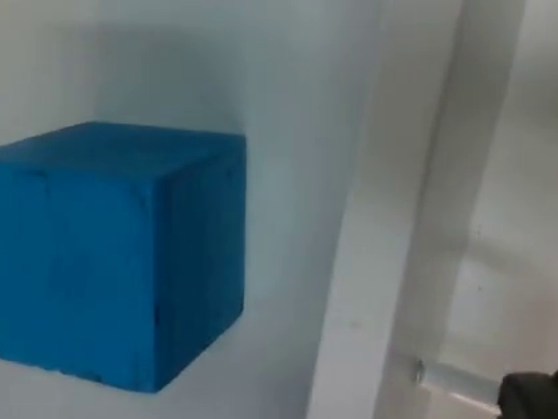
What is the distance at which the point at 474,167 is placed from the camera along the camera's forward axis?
0.18m

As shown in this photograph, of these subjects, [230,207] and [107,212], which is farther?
[230,207]

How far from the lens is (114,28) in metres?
0.24

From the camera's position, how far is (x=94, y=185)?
17.6 cm

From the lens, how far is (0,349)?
0.20 m

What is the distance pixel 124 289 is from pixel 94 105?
8.9 centimetres

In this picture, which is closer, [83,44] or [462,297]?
[462,297]

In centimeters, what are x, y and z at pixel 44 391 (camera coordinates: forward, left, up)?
(28.6, 8.2, -6.4)

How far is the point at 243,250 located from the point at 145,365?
0.06m

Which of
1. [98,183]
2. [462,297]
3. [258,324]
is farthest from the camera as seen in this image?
[258,324]

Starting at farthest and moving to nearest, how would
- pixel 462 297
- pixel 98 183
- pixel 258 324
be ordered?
pixel 258 324 → pixel 462 297 → pixel 98 183

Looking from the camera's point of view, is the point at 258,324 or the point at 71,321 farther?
the point at 258,324

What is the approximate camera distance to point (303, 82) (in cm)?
21.3

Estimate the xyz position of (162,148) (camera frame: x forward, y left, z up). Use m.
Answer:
(0.206, 0.029, 0.015)

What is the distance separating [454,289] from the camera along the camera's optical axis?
0.20 metres

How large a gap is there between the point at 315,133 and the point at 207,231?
0.04 m

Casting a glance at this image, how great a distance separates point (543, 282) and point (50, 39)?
0.16 meters

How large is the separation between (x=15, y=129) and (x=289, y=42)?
0.329 ft

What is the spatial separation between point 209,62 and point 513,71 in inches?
3.21

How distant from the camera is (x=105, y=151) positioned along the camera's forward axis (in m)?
0.20

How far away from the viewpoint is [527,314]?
0.20m

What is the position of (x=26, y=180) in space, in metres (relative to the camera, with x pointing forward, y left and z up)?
(0.183, 0.057, 0.007)

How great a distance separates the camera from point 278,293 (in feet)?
0.76
